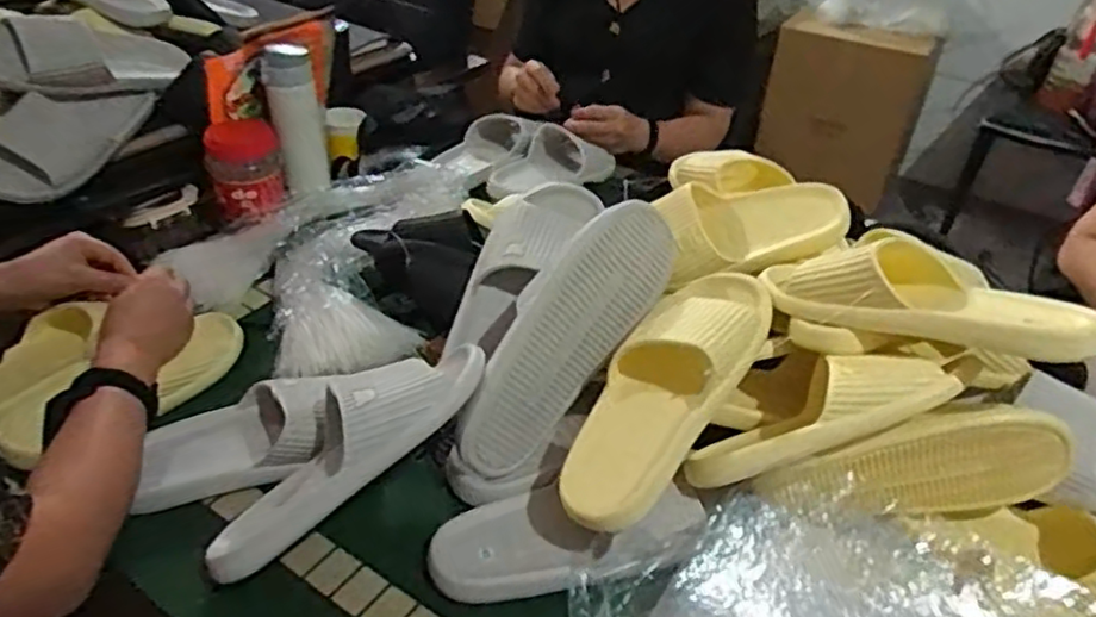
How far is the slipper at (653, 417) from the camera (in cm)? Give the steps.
Opposite edges: (742, 274), (572, 520)
Physical size parallel to the image plane ≈ 25.2 cm
Apparent size = √((742 − 572)² + (520 − 274)²) = 299 px
Focal length ≈ 780 px
Distance from the camera = focal length × physical size / apparent size = 780 × 25.2 / 299 = 65.7 cm
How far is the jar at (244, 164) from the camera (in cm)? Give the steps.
Opposite edges: (244, 119), (244, 223)
Physical size parallel to the image plane ≈ 13.7 cm
Apparent size = 223 − 119 = 104 px
Distance from the camera = focal length × physical size / apparent size = 780 × 13.7 / 104 = 102.8 cm
